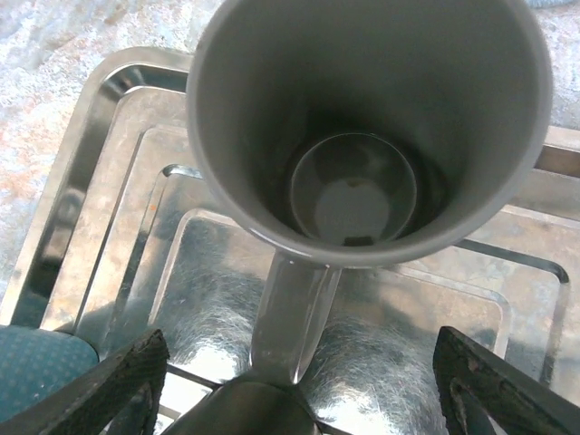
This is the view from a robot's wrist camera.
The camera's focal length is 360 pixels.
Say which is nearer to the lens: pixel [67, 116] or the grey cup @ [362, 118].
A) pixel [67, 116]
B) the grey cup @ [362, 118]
B
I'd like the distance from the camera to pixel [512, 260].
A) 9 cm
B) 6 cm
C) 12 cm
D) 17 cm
D
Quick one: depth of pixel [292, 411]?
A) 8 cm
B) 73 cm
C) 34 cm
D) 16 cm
D
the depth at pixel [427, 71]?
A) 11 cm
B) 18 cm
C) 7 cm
A
